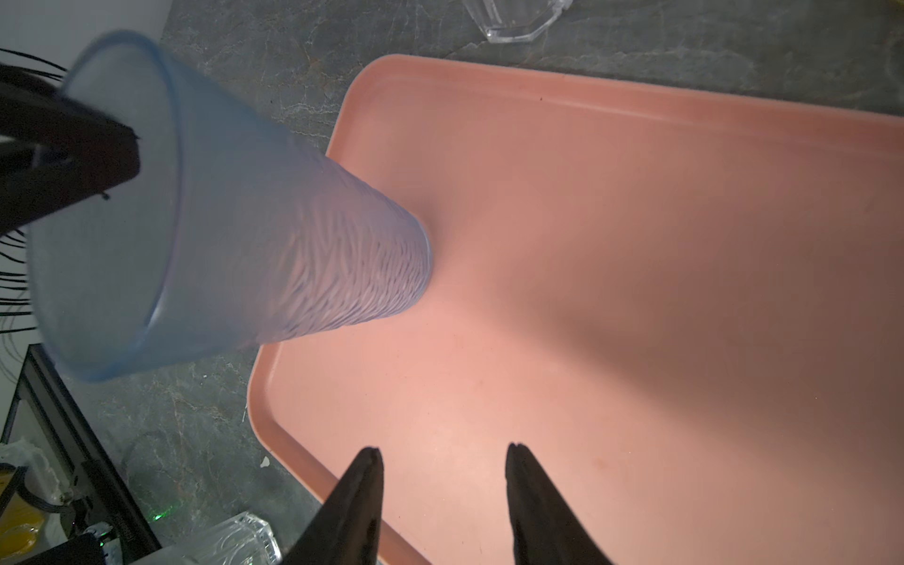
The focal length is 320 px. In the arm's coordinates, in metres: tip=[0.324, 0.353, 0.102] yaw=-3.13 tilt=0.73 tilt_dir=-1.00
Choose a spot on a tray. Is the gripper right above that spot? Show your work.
Tray: pixel (654, 322)
Going straight down, the gripper lands at: (507, 398)
Gap right in the picture ≈ 0.071 m
Gap up in the picture ≈ 0.038 m
Picture right, in the arm's axes = (cos(yaw), sin(yaw)) = (cos(-3.13), sin(-3.13)) = (-1.000, -0.012)
Picture up, in the arm's axes = (-sin(yaw), cos(yaw)) = (0.012, -1.000)
Move = gap right · picture right + gap up · picture up = 0.071 · (-1.000, -0.012) + 0.038 · (0.012, -1.000) = (-0.071, -0.039) m
Target = tip + move = (0.324, 0.353) + (-0.071, -0.039) = (0.253, 0.314) m
Length of the move = √((-0.071)² + (-0.039)²) = 0.081 m
Lined up (within 0.02 m)? 0.081 ≥ 0.02, so no
